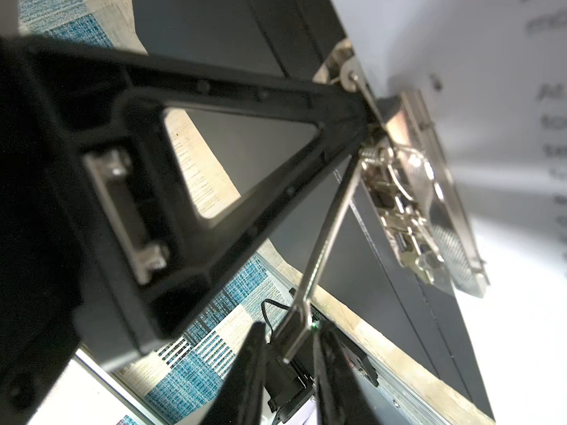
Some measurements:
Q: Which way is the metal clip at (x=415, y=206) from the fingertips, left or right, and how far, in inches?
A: Should be 1.8 in to the right.
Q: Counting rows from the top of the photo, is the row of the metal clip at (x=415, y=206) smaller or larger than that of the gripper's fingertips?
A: The row number is smaller for the metal clip at (x=415, y=206).
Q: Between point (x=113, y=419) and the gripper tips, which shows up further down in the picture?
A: Point (x=113, y=419) is further down in the picture.
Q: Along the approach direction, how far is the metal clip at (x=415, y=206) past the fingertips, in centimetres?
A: 1.8 cm along the approach axis.
